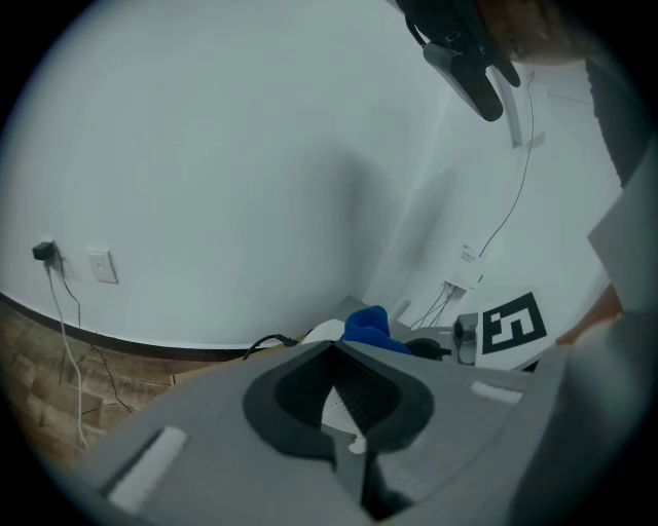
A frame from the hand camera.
the point at <297, 232> depth beyond the point at <234, 208> = 0.086 metres
the point at <326, 142> vs the point at <389, 165> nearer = The point at <326, 142>
the point at <297, 232> → the point at <397, 212> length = 0.330 metres
the point at <397, 212> or the point at <198, 240> farther away = The point at <397, 212>
the point at <469, 200> depth estimate = 0.482 metres
the point at <234, 208> to the point at <389, 165> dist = 0.409 metres
straight-line distance the point at <198, 240> to the point at <469, 200> = 0.902 metres
